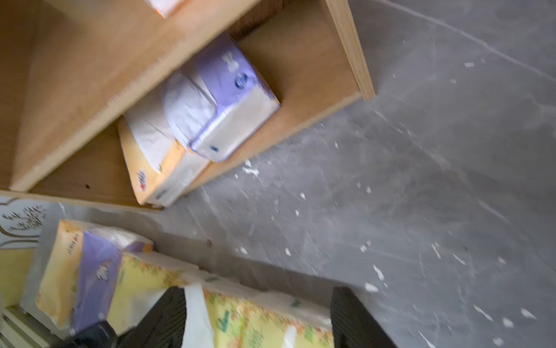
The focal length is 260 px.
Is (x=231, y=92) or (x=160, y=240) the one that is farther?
(x=160, y=240)

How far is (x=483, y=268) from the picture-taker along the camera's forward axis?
0.210 m

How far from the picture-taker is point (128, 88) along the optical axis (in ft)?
0.541

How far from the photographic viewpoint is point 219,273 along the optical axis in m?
0.304

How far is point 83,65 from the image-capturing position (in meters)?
0.205

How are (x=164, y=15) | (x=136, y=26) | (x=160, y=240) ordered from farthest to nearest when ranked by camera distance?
1. (x=160, y=240)
2. (x=136, y=26)
3. (x=164, y=15)

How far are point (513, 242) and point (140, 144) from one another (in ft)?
1.149

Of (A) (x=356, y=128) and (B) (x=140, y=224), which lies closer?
(A) (x=356, y=128)

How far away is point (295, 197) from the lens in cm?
28.3

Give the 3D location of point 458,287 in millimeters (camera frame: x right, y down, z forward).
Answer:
(134, 79, 215)

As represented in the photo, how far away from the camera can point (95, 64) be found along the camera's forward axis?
196 millimetres

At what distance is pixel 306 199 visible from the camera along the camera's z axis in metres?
0.278

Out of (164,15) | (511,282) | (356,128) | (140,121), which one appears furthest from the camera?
(140,121)

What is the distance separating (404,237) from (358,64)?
14.2 cm

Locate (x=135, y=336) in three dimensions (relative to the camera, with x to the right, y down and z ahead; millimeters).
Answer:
(-39, 41, 69)

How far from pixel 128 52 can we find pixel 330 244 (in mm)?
233

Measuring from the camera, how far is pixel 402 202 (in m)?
0.241

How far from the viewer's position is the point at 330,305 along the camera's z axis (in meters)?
0.248

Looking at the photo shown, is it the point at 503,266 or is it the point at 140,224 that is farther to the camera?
the point at 140,224

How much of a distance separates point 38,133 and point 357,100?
1.023 feet

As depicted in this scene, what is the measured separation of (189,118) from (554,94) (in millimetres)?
299

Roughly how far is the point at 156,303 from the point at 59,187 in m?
0.249

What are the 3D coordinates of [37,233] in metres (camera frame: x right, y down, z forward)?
(-0.544, 0.127, 0.542)
